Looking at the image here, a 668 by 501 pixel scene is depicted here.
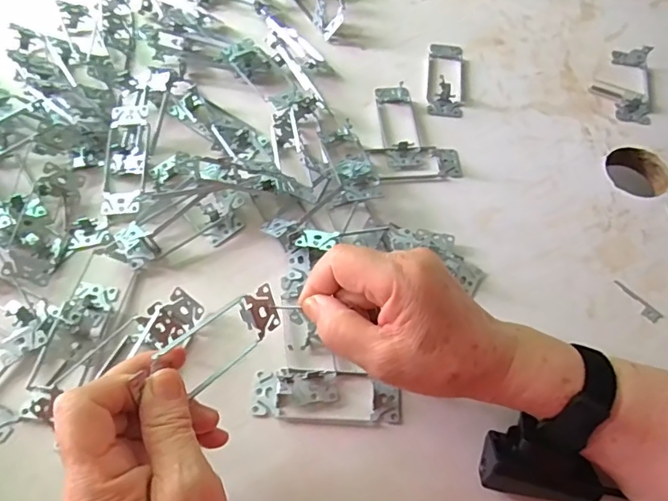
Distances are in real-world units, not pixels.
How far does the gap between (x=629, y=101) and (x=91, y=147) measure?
1.722ft

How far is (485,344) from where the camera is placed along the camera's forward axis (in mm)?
288

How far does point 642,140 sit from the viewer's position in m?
0.494

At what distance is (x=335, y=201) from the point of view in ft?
1.489

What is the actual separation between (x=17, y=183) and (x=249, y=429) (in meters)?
0.317

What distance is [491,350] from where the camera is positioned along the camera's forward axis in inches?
11.37

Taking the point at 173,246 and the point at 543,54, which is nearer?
the point at 173,246

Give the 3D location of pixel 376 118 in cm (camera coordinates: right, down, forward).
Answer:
(4.2, -13.1, 50.5)

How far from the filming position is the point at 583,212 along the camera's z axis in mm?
451

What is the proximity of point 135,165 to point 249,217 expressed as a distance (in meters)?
0.114

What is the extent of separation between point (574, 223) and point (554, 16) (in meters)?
0.289

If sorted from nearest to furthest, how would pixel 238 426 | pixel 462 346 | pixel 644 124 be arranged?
1. pixel 462 346
2. pixel 238 426
3. pixel 644 124

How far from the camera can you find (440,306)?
282 mm

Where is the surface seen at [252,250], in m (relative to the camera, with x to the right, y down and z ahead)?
(-0.069, 0.000, 0.433)

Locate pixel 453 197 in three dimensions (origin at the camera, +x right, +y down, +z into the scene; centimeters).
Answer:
(10.9, -4.8, 46.2)

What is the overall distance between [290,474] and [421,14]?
0.504 metres

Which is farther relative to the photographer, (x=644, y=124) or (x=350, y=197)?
(x=644, y=124)

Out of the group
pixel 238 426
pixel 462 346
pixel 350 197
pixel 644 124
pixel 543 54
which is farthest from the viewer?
pixel 543 54

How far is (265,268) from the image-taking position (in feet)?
1.388

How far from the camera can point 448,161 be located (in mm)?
478

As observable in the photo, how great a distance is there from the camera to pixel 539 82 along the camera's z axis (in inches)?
21.04

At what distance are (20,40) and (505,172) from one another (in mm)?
515

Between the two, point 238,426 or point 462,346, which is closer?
point 462,346
